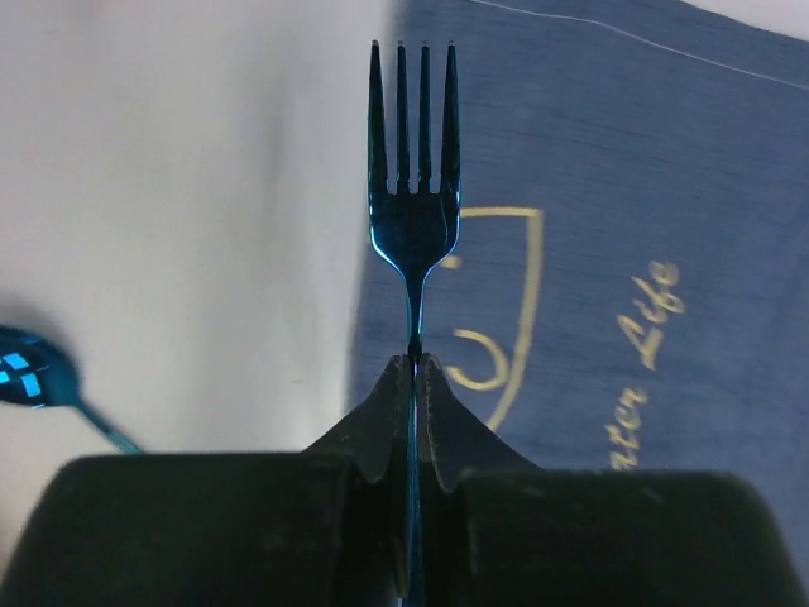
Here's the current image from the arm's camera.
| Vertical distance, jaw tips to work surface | 0.10 m |
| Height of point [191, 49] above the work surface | 0.00 m |
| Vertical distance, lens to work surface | 0.24 m |
